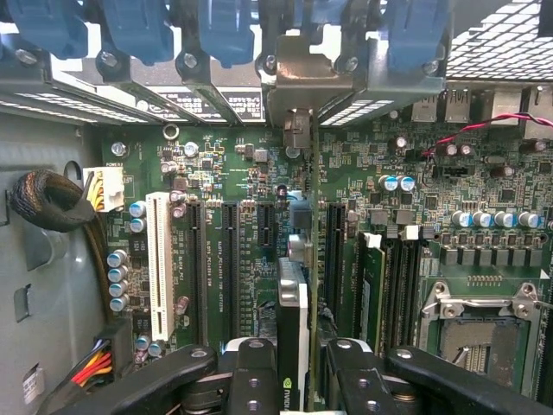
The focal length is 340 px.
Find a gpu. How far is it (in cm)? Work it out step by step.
Pixel: (294, 324)
Opposite edges: (277, 333), (308, 333)
Apparent size = 308 - 277 = 31 px
Actual size ≈ 1.2 cm
Depth = focal length * actual size / apparent size = 340 * 1.2 / 31 = 13.2 cm
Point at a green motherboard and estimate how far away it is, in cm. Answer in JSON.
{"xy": [243, 173], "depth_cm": 19.9}
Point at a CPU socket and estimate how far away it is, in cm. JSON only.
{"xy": [479, 321], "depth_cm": 21.2}
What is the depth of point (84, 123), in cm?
18.0
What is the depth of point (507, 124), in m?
0.167
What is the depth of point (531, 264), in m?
0.203
